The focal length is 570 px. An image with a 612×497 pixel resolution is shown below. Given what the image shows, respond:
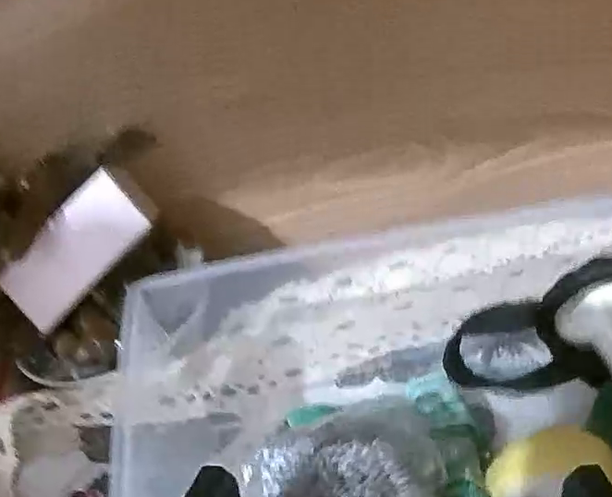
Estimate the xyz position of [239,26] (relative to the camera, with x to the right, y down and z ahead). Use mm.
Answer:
(-37, -115, 278)

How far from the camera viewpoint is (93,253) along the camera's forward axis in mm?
236

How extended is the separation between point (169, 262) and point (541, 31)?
0.258 m

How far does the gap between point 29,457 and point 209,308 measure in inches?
3.94

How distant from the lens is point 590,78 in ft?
1.118

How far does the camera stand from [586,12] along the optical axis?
31.4 cm

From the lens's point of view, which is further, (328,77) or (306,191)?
(306,191)

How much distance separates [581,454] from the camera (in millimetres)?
150

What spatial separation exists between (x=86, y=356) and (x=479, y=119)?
0.263 metres

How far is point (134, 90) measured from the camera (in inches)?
11.03

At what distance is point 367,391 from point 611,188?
279 mm

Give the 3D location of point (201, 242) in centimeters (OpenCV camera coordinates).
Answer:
(-6.2, -0.4, 33.1)

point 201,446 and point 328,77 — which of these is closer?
point 201,446

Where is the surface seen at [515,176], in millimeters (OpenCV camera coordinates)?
(141, -52, 369)

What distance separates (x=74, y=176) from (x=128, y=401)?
0.119 m

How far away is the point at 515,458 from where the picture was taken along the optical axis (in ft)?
0.514

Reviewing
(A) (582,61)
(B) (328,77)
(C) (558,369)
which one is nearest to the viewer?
(C) (558,369)

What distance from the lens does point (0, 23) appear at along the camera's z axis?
24.1 cm

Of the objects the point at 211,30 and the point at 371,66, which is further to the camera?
the point at 371,66

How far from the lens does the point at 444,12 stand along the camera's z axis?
0.299 meters

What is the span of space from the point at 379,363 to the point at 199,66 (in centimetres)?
17.6

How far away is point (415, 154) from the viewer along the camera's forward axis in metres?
0.343

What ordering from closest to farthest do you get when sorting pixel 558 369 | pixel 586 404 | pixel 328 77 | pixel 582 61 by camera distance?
pixel 558 369 → pixel 586 404 → pixel 328 77 → pixel 582 61
